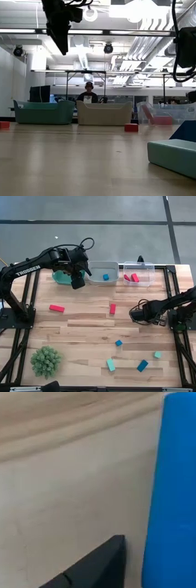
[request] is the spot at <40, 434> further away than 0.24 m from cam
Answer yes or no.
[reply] no
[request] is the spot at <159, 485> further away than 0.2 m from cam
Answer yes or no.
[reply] no
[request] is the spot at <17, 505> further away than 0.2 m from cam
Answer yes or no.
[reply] no
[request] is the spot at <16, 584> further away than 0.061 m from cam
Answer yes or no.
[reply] yes
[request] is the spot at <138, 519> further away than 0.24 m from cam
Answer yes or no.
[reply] no
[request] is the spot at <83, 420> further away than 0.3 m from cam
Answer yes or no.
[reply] no
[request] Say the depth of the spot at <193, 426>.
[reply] It's roughly 0.080 m from the lens.
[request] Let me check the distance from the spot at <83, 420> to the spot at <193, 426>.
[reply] About 0.040 m apart.
